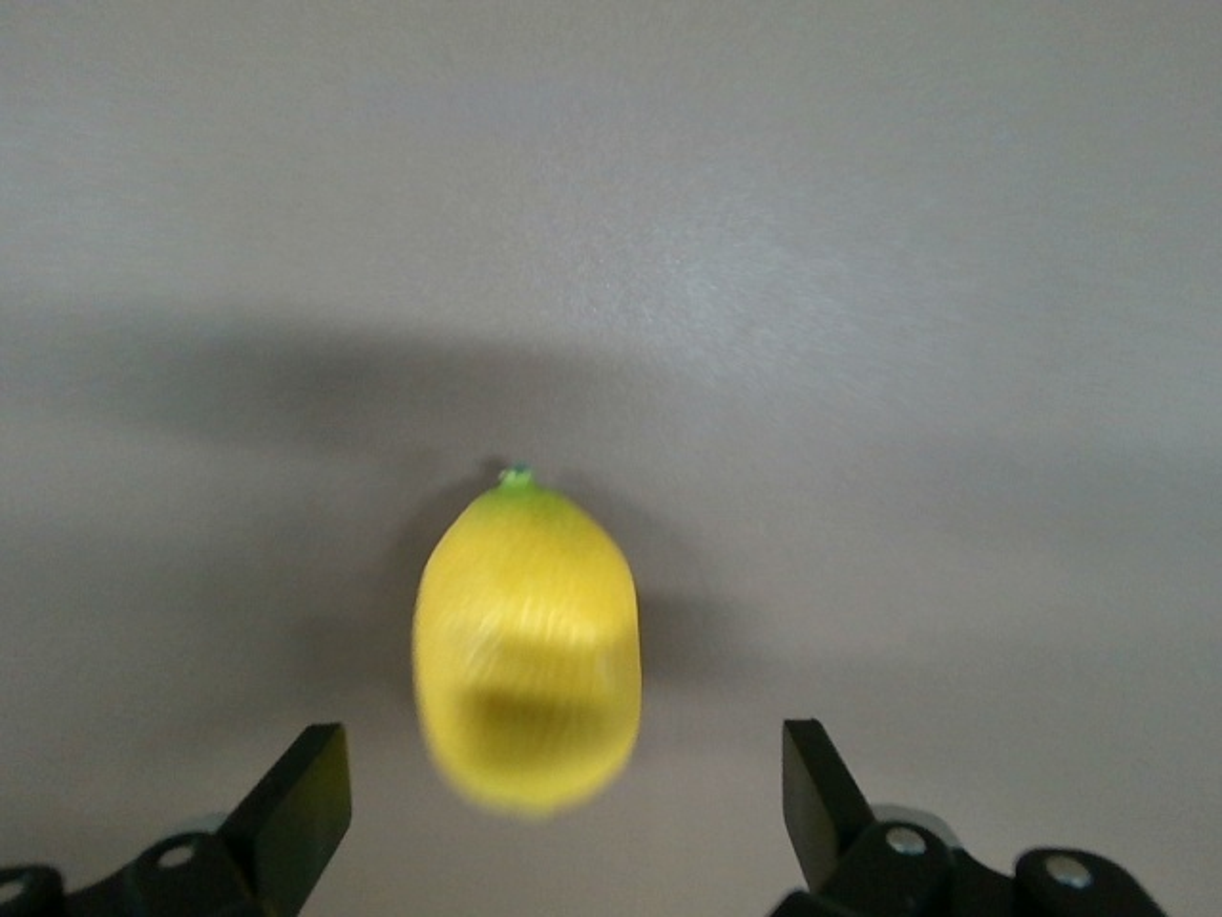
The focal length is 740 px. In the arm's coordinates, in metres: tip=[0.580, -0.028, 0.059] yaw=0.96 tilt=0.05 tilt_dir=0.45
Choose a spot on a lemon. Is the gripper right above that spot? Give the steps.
Lemon: at (524, 629)
Spot straight below the gripper: (567, 702)
Gap right in the picture ≈ -0.010 m
Gap up in the picture ≈ 0.019 m
Picture right, in the arm's axes = (cos(yaw), sin(yaw)) = (cos(0.96), sin(0.96)) = (0.574, 0.819)
Picture up, in the arm's axes = (-sin(yaw), cos(yaw)) = (-0.819, 0.574)
Move = gap right * picture right + gap up * picture up = -0.010 * (0.574, 0.819) + 0.019 * (-0.819, 0.574) = (-0.021, 0.003) m
New position = tip + move = (0.580, -0.028) + (-0.021, 0.003) = (0.559, -0.025) m
Distance to move = sqrt((-0.021)^2 + 0.003^2) = 0.021 m
Lined up (within 0.02 m)? 0.021 >= 0.02, so no
